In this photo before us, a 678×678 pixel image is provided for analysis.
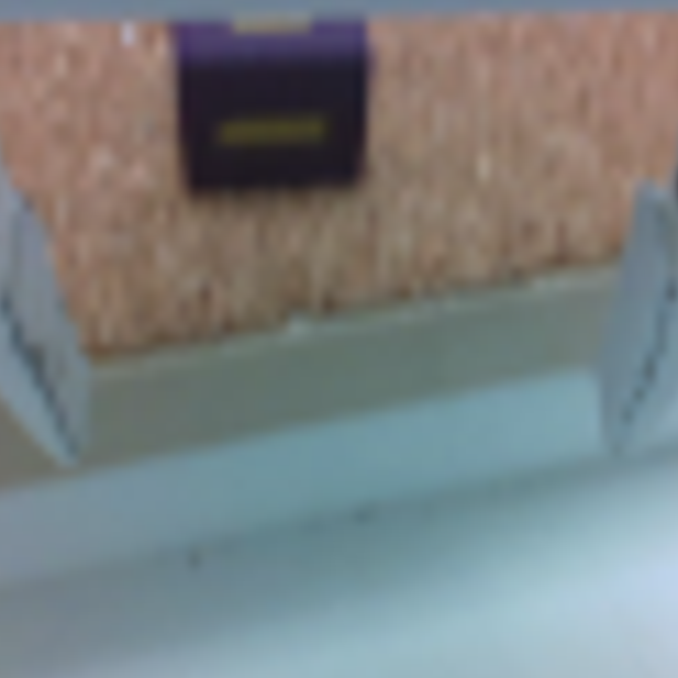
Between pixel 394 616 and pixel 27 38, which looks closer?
pixel 27 38

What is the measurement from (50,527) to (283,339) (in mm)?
95

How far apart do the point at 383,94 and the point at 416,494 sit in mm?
121

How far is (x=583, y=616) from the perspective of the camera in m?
0.30

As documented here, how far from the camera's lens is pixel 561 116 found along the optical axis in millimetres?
236

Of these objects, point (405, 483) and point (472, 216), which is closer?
point (472, 216)

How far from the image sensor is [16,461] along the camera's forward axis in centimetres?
22.9

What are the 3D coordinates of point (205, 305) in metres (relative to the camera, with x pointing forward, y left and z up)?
(0.212, 0.024, 0.006)

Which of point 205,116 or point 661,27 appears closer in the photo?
point 205,116

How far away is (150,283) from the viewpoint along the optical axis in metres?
0.21

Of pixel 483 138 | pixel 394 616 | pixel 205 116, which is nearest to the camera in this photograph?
pixel 205 116

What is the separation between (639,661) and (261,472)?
0.358 feet

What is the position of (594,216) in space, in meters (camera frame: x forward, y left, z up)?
(0.225, -0.049, 0.024)

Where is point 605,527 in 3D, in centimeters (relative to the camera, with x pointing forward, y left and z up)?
(31.5, -7.3, -5.2)

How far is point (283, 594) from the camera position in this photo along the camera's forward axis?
0.30 meters

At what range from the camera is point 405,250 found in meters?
0.22

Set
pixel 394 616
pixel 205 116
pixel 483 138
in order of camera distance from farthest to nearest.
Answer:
pixel 394 616, pixel 483 138, pixel 205 116

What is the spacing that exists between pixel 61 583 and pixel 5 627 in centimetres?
1.7

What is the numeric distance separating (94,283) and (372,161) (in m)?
0.06

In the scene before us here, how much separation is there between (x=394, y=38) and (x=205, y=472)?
0.11 meters

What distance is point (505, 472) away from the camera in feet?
1.04

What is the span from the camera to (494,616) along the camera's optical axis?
0.982 ft

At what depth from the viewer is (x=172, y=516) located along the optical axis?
28.8cm
